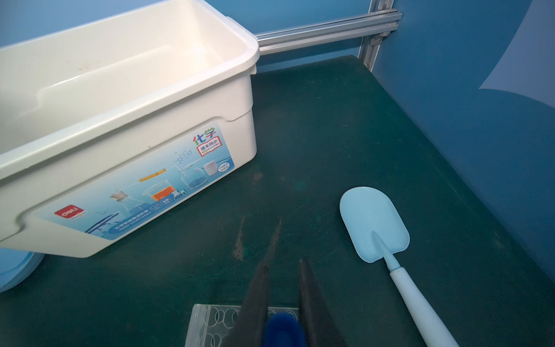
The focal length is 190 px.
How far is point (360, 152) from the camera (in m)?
0.33
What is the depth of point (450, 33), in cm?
31.9
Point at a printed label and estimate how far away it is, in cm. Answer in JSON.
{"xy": [120, 201], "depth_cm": 21.9}
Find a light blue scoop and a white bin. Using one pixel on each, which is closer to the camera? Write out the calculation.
Light blue scoop: pixel (368, 212), depth ~ 26.1 cm
White bin: pixel (126, 94), depth ~ 32.6 cm
Comparison: 26.1 < 32.6
Closer to the camera: light blue scoop
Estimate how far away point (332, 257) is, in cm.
24.3
